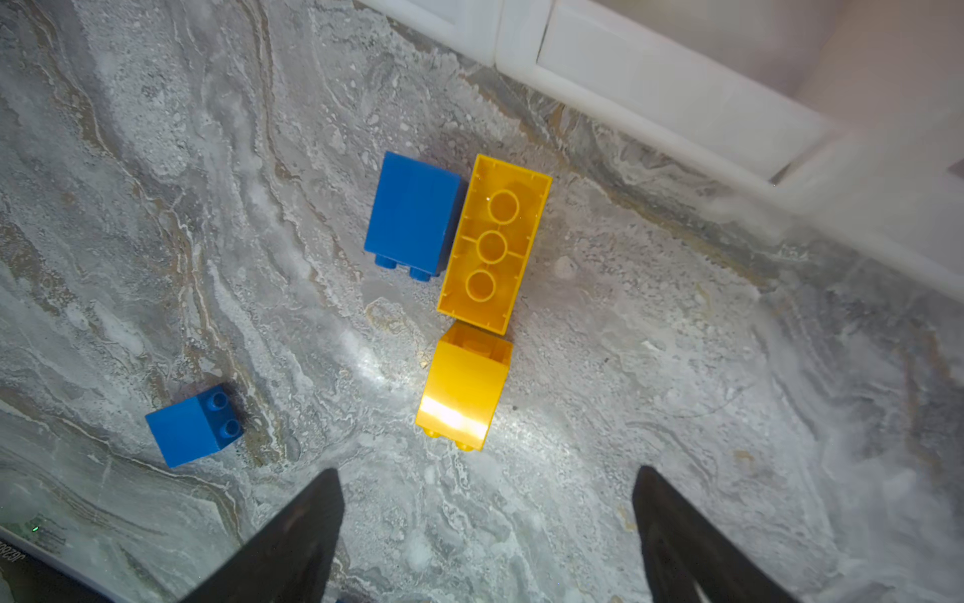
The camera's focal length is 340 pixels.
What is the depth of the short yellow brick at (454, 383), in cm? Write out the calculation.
Real span ≈ 3.2 cm
Edges: (428, 374), (500, 399)
Apparent span = √((500 - 428)² + (399 - 374)²) = 76 px
Depth = focal length × real span / apparent span = 340 × 3.2 / 76 = 14.3 cm
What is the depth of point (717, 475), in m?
0.166
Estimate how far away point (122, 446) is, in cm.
21.7
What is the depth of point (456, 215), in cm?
14.2
